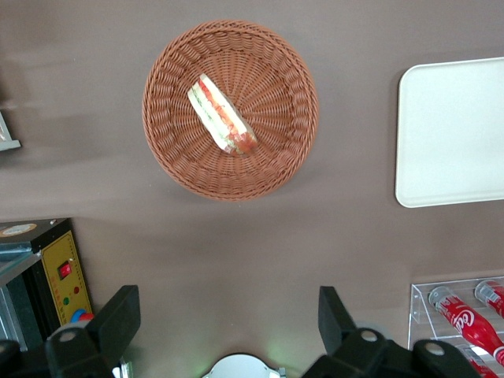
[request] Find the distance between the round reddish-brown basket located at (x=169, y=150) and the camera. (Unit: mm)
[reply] 543 millimetres
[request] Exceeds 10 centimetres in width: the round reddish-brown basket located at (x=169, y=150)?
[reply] Yes
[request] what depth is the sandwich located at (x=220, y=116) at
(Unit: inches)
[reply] 18.4 inches
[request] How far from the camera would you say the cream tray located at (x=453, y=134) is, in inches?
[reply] 22.5 inches
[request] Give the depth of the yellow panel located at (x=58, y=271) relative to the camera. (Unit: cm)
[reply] 55.2 centimetres
